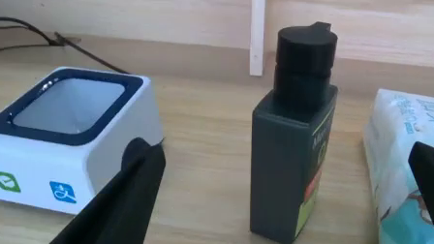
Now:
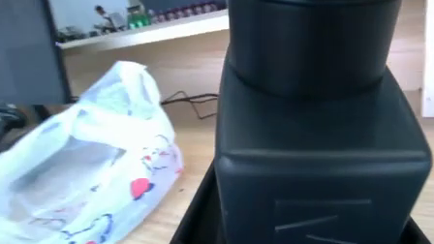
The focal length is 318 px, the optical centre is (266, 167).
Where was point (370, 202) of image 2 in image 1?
on the gripper
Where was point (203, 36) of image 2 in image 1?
out of view
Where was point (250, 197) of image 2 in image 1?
on the gripper
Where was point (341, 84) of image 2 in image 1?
on the gripper
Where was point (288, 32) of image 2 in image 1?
on the gripper
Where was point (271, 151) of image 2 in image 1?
moved
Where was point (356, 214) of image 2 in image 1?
on the gripper
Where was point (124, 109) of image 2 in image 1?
out of view
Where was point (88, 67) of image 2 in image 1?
out of view
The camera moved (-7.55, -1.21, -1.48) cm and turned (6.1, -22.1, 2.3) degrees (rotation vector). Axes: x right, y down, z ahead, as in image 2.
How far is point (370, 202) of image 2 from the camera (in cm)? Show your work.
Same point in image 1: it moves with the camera, so can't triangulate
Depth by eye ≈ 5.7 cm
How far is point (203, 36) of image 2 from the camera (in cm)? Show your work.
Same point in image 1: out of view, so can't triangulate
Depth by eye ≈ 62.7 cm
